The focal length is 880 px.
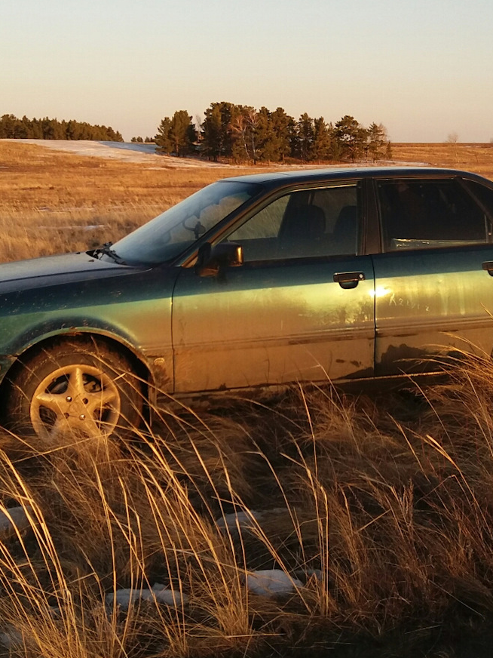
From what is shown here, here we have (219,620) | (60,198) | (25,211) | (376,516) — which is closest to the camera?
(219,620)

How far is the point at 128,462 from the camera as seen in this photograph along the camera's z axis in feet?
14.4

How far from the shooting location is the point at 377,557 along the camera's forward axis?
3.40m

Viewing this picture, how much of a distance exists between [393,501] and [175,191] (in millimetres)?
31158

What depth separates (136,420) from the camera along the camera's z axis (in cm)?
494

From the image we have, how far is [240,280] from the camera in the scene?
494cm

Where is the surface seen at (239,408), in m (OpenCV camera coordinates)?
(-0.04, 0.46, 5.35)

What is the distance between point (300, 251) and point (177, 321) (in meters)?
0.83

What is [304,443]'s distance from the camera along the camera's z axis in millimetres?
4869

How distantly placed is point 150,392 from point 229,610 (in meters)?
2.03

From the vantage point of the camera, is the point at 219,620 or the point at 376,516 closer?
the point at 219,620

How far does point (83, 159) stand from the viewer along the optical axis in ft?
201

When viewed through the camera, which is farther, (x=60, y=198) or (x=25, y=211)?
(x=60, y=198)

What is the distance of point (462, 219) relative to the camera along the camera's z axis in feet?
17.5

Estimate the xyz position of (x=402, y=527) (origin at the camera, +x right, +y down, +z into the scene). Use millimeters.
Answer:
(615, 769, 3536)

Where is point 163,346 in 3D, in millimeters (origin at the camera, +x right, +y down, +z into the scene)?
(-443, 87, 4866)

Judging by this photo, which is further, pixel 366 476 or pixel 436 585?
pixel 366 476

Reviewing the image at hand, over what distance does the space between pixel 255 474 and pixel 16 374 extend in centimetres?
138

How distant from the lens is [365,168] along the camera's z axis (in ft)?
17.9

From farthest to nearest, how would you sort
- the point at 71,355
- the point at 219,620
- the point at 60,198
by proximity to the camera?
the point at 60,198
the point at 71,355
the point at 219,620

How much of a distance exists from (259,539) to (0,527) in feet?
3.69

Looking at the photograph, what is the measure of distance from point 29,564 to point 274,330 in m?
2.01

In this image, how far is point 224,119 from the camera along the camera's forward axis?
71.2 metres
